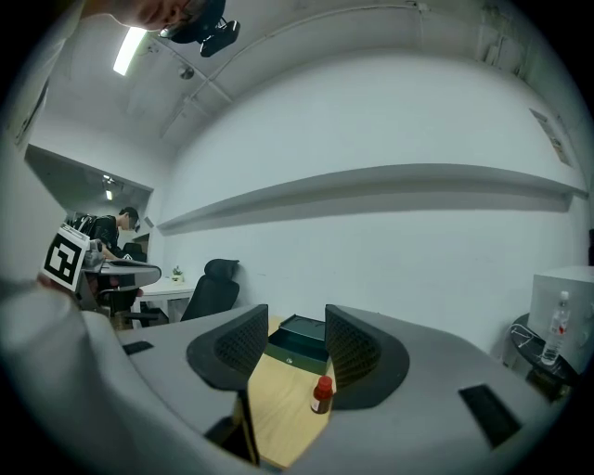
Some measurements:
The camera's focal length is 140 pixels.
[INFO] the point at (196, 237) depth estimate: 133.1cm
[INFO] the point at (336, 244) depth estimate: 71.2cm
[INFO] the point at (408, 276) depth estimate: 53.8cm
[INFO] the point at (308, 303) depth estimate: 71.1cm
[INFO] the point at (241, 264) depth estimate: 96.4cm
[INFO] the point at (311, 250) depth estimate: 76.3cm
